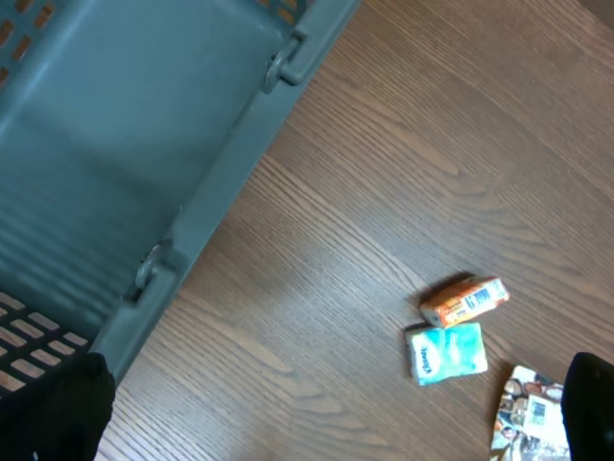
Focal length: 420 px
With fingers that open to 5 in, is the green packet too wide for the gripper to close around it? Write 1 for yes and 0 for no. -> 0
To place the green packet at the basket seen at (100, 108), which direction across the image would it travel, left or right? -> left
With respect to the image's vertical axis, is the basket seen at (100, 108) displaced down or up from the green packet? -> up
